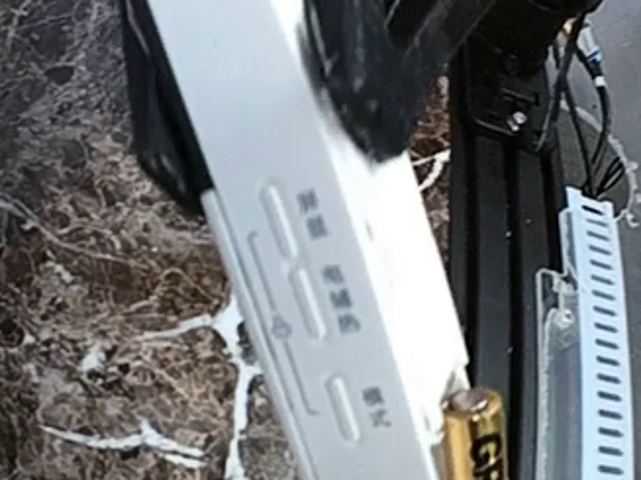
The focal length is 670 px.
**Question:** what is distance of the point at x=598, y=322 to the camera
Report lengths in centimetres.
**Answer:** 38.3 centimetres

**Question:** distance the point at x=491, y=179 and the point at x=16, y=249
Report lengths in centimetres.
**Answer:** 28.3 centimetres

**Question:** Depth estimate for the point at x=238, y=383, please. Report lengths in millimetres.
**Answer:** 303 millimetres

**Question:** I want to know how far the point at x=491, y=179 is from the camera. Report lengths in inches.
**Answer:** 16.4 inches

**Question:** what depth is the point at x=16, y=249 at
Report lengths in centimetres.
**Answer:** 30.2 centimetres

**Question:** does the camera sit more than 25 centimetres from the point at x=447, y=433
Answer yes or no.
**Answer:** no

